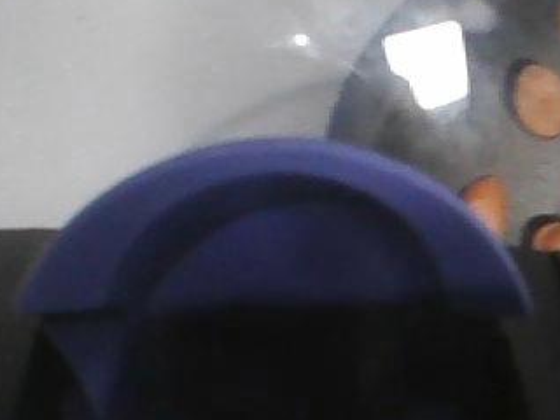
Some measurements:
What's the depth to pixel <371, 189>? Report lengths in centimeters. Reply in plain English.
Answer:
Along the camera's viewing axis, pixel <371, 189> is 9 centimeters out.
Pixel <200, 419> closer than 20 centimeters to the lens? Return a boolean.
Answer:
True
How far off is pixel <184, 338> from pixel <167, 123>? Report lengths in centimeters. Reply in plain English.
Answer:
The Euclidean distance from pixel <167, 123> to pixel <184, 338> measures 19 centimeters.
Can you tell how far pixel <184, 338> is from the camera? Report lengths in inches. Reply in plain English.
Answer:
Pixel <184, 338> has a depth from the camera of 4 inches.
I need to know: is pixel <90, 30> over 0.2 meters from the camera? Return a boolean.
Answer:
True
